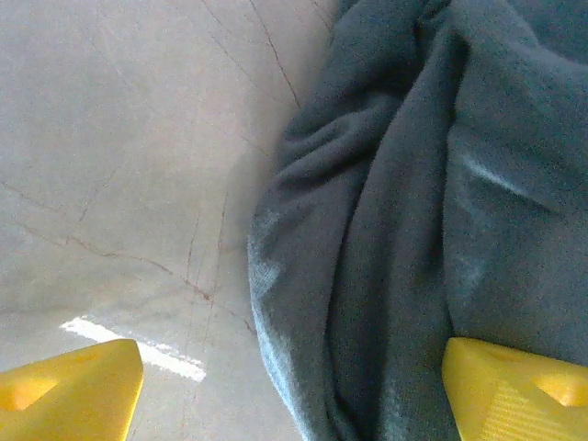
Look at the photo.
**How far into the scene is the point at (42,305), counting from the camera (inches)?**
From where the picture was taken, the point at (42,305) is about 4.0 inches away.

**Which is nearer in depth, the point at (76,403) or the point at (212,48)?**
When the point at (76,403) and the point at (212,48) are compared by distance to the camera, the closer is the point at (76,403).

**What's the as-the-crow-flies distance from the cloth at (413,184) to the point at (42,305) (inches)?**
The estimated distance from the point at (42,305) to the cloth at (413,184) is 4.3 inches.

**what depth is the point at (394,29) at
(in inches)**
In this image, the depth of the point at (394,29) is roughly 4.3 inches.

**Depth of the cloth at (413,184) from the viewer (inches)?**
As far as I can tell, the cloth at (413,184) is 3.9 inches from the camera.

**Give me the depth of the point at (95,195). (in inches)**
The point at (95,195) appears at a camera distance of 3.9 inches.

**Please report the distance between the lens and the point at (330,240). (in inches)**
The point at (330,240) is at a depth of 4.0 inches.

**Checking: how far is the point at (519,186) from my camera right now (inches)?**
The distance between the lens and the point at (519,186) is 3.3 inches.

